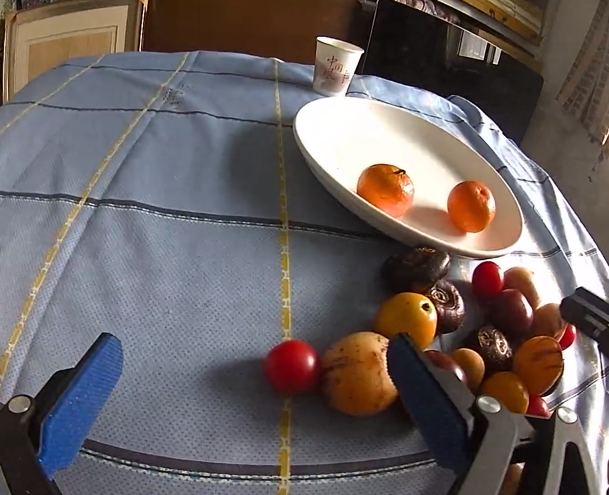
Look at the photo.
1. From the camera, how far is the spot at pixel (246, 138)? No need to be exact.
About 12 in from the camera.
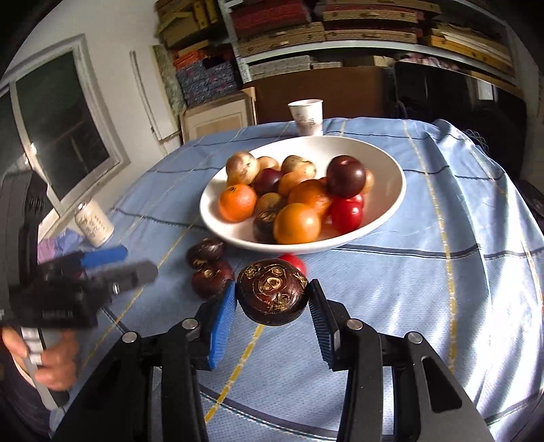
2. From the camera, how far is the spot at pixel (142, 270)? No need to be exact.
About 5 in from the camera.
